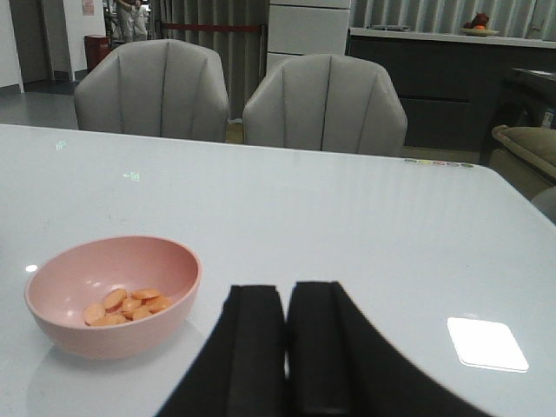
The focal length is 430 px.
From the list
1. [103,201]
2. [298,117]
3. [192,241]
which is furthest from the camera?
[298,117]

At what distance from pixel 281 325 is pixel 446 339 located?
1.182 ft

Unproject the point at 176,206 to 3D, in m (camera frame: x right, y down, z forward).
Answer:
(-0.144, 0.011, 0.630)

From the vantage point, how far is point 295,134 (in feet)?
4.437

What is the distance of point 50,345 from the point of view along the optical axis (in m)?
0.359

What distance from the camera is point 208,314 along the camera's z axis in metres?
0.407

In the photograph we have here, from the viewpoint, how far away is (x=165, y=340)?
343 mm

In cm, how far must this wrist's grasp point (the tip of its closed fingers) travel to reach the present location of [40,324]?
27.1

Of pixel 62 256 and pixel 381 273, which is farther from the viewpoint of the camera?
pixel 381 273

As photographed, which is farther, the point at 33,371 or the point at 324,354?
the point at 33,371

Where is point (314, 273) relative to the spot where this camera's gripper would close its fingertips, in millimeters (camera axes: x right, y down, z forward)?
(42, 53, 369)

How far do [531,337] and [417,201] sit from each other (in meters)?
0.327

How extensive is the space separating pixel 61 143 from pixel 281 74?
0.696m

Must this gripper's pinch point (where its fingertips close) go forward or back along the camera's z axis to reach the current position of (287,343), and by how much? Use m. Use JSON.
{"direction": "back", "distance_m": 0.025}

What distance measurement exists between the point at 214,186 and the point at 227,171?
0.259 ft

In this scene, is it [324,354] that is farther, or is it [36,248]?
[36,248]

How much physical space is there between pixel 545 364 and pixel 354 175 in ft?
1.564

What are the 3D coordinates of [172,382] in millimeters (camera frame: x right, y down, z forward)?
(-78, 141, 330)

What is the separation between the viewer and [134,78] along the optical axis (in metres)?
1.400

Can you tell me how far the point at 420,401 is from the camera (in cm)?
6.7

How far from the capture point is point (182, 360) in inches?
13.85

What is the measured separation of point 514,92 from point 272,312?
2259 millimetres

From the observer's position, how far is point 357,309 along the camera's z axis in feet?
0.325

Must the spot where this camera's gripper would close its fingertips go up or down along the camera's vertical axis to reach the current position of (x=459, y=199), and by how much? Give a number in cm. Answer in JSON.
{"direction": "up", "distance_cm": 3.1}

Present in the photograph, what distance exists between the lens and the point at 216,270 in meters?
0.478

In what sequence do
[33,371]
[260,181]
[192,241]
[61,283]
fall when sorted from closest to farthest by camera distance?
1. [33,371]
2. [61,283]
3. [192,241]
4. [260,181]

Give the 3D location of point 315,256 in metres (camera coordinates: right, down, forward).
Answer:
(0.050, 0.071, 0.521)
